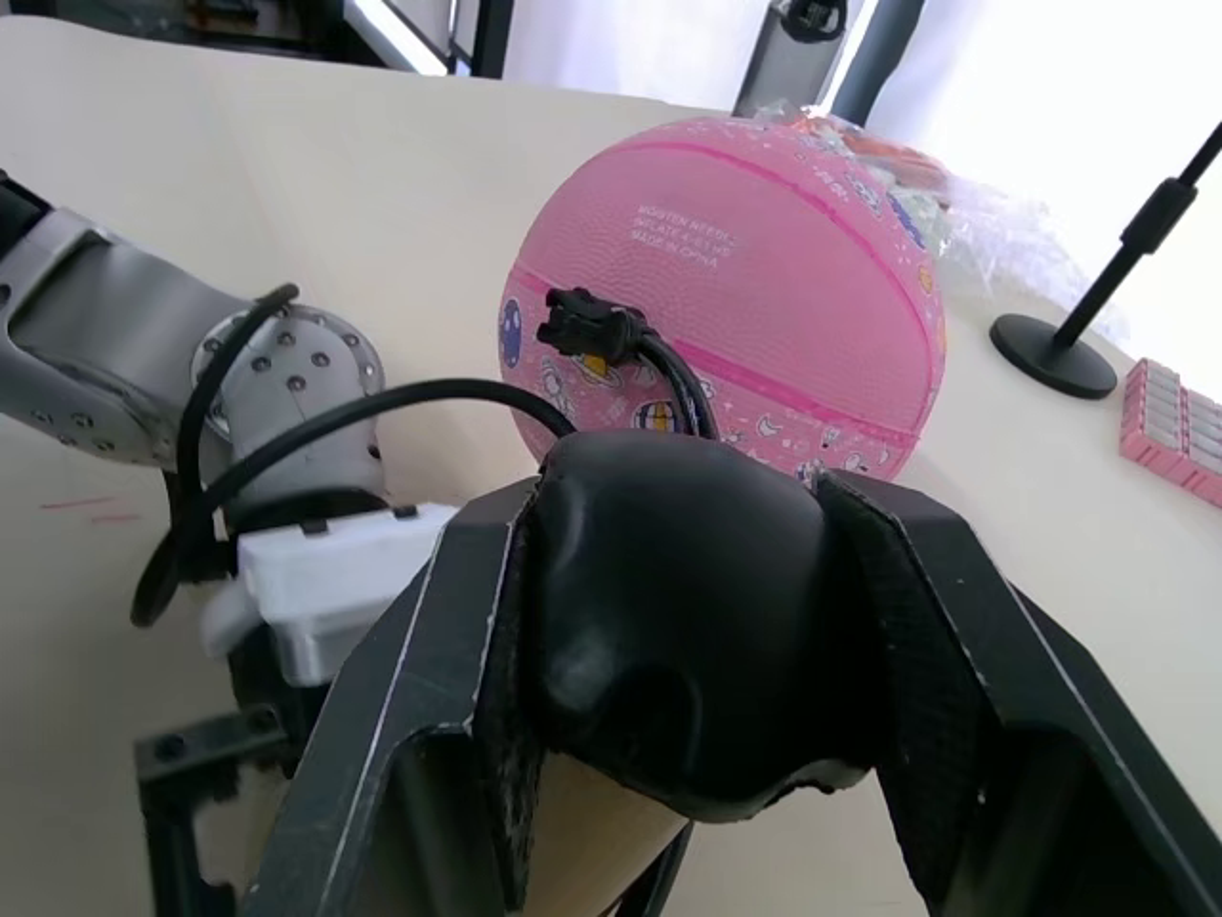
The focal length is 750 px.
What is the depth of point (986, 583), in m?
0.065
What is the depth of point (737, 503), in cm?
7.7
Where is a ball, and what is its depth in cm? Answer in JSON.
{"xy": [757, 247], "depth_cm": 24.5}
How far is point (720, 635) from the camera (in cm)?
6.8
